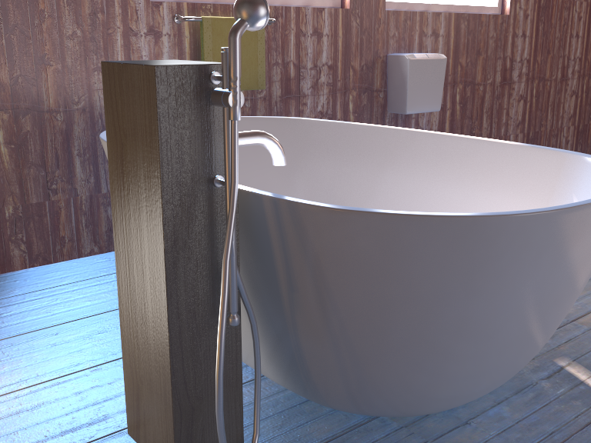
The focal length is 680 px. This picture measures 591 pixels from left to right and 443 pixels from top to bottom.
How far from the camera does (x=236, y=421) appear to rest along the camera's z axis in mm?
1677

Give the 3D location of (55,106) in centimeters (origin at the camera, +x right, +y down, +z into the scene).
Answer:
(-105, -51, 302)

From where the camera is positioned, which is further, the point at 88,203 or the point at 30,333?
the point at 88,203

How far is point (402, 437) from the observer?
1.78 metres

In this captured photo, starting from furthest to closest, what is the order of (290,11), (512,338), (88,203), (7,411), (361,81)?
1. (361,81)
2. (290,11)
3. (88,203)
4. (7,411)
5. (512,338)

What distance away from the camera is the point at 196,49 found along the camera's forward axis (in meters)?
3.38

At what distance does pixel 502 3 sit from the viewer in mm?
4871

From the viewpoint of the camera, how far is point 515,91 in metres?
5.08

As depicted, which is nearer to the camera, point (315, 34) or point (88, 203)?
point (88, 203)

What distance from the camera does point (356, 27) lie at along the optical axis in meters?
3.99

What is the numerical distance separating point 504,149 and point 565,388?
834 mm

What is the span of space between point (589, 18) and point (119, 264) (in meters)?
5.08

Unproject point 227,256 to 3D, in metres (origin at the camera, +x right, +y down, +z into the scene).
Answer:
(-0.14, 0.07, 1.42)

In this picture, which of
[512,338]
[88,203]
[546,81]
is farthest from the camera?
[546,81]

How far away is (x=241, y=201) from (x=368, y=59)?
266cm

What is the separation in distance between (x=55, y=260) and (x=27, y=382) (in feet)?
3.84

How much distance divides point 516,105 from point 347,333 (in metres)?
3.99

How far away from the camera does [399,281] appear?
4.93ft

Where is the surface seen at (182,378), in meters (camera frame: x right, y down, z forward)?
(-0.25, 0.35, 1.55)

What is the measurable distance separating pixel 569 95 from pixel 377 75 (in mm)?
2239

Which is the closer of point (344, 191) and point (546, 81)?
point (344, 191)

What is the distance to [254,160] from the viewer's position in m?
3.10

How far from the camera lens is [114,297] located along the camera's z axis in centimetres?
274
